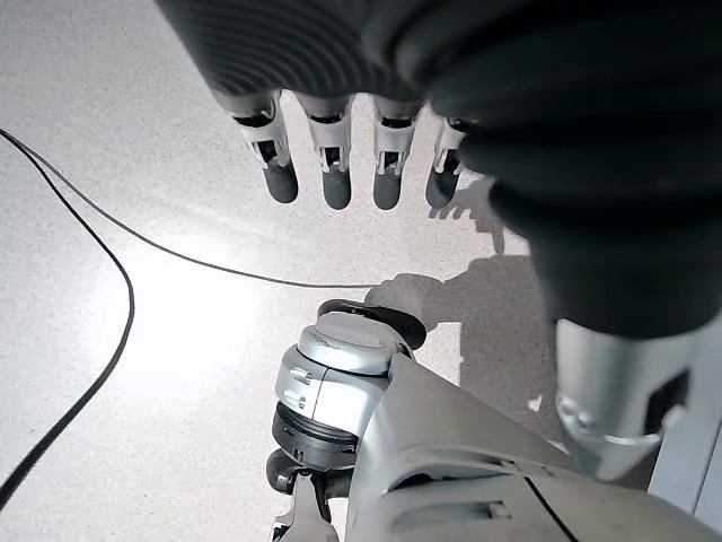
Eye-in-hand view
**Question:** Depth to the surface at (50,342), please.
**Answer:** 22.1 inches

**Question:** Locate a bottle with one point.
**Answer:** No bottle in this image

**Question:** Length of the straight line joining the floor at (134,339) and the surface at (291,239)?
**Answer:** 11.7 inches

